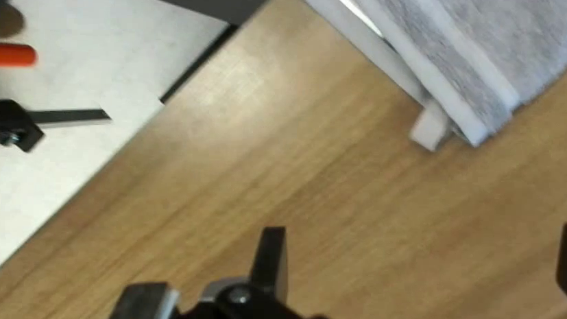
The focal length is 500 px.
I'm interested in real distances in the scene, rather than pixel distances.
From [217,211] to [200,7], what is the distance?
0.414 m

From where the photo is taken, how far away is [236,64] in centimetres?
35.6

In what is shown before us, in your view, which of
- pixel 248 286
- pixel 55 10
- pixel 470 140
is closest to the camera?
pixel 248 286

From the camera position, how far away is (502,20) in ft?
0.959

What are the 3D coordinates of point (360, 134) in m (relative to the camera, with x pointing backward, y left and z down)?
(-0.341, -0.053, -0.017)

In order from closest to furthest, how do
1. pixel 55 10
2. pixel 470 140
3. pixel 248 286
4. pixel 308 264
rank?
pixel 248 286 < pixel 470 140 < pixel 308 264 < pixel 55 10

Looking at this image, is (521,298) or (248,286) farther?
(521,298)

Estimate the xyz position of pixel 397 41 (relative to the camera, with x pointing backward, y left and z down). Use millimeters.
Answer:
(-312, -71, -73)

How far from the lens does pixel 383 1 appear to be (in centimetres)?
31.5

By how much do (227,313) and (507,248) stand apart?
0.896ft

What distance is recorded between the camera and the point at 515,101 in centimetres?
29.6

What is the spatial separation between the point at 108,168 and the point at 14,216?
107.1 cm

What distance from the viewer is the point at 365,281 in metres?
0.357

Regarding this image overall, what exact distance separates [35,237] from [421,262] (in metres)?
0.299

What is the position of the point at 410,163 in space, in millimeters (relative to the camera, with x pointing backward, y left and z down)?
(-335, -86, 3)

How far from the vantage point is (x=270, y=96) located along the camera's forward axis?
353mm

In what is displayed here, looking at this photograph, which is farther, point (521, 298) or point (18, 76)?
point (18, 76)

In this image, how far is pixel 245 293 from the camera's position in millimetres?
114

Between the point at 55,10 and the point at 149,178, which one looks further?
the point at 55,10

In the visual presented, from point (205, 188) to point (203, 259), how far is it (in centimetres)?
5.6

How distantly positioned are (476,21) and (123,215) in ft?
0.936

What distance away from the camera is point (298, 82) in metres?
0.346

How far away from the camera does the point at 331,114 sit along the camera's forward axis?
34.4 centimetres
